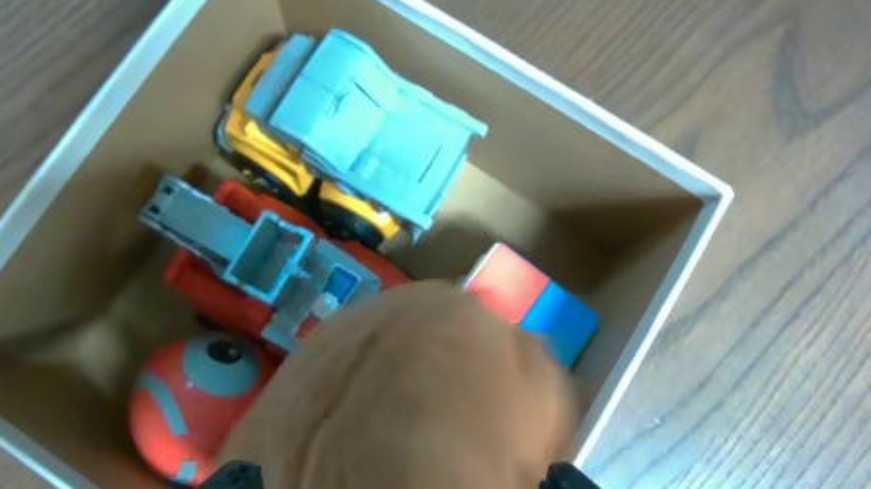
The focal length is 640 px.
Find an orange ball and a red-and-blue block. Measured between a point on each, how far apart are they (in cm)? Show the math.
Orange ball: pixel (205, 375), depth: about 22.1 cm
Red-and-blue block: pixel (517, 291), depth: about 23.7 cm
Offset across the image: about 11.5 cm
Depth offset = 23.7 - 22.1 = 1.6 cm
Total distance = sqrt(offset across the image^2 + depth offset^2) = sqrt(11.5^2 + 1.6^2) = 11.6 cm
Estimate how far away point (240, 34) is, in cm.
24.4
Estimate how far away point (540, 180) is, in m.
0.270
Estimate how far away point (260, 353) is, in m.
0.236
